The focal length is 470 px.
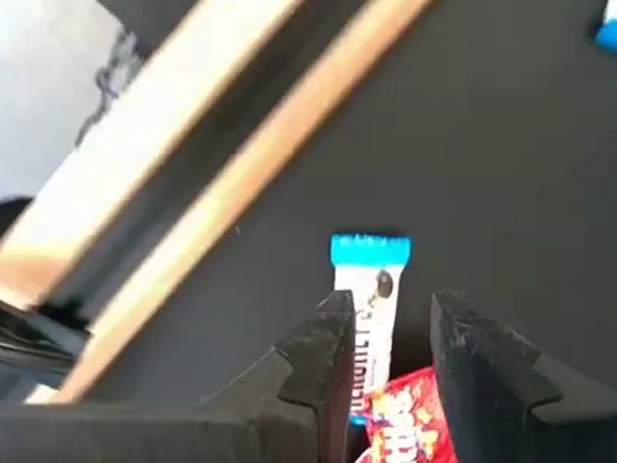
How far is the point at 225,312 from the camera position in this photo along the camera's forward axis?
211mm

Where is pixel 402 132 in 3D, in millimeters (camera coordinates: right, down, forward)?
(40, -42, 198)

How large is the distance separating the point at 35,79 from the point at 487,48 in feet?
0.593

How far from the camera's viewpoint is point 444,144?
19.9cm

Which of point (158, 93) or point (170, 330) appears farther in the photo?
point (170, 330)

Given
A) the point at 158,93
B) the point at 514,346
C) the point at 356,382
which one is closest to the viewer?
the point at 514,346

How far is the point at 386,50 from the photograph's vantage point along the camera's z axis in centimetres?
19.0

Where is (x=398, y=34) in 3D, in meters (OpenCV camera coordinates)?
(0.037, -0.080, 0.189)

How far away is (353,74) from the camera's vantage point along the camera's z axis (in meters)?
0.191

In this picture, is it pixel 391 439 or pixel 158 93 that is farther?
pixel 391 439

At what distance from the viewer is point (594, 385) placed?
0.202 feet

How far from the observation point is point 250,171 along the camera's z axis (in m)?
0.196

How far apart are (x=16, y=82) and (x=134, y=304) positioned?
97 mm

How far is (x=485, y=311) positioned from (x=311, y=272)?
0.282ft

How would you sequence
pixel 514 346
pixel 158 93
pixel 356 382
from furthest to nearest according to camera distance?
pixel 356 382 → pixel 158 93 → pixel 514 346

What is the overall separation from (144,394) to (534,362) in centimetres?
18.9

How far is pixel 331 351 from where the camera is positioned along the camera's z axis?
2.86 inches

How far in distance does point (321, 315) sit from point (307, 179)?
0.384 feet

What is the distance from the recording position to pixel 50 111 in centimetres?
19.2

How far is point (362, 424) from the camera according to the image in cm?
20.9

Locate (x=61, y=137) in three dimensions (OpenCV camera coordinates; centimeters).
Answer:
(-9.6, -3.7, 19.3)

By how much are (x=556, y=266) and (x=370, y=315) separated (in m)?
0.094

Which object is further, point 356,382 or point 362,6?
point 356,382
